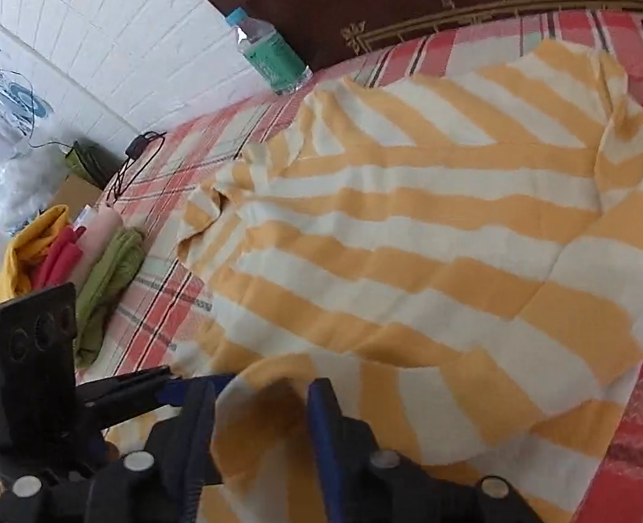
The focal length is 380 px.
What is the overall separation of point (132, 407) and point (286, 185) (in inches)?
9.60

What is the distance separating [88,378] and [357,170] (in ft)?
1.441

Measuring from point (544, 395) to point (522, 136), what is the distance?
17.1 centimetres

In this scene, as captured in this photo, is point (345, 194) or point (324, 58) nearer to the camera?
point (345, 194)

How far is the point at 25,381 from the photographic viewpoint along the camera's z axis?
14.6 cm

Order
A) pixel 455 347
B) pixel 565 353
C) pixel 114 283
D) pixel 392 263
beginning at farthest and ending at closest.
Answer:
pixel 114 283 → pixel 392 263 → pixel 455 347 → pixel 565 353

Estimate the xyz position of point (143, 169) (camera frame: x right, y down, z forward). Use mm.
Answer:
(-422, -234, 825)

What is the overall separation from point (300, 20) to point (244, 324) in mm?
434

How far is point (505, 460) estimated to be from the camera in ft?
0.447

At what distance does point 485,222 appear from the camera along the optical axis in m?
0.209

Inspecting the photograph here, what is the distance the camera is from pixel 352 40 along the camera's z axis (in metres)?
0.453

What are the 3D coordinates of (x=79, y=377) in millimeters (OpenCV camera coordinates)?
(-355, 168, 454)

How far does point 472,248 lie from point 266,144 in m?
0.311

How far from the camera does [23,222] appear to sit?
1063mm

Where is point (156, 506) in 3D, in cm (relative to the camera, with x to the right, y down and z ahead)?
(-3.3, 5.1, 6.0)

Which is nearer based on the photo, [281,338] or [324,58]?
[281,338]

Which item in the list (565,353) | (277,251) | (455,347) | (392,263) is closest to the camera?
(565,353)

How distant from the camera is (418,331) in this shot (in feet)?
0.641

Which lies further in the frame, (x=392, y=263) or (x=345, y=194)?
(x=345, y=194)

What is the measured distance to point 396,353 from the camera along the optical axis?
196 mm

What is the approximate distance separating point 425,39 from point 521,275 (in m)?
0.330

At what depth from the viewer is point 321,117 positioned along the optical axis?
1.223 feet

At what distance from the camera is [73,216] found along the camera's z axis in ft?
3.631
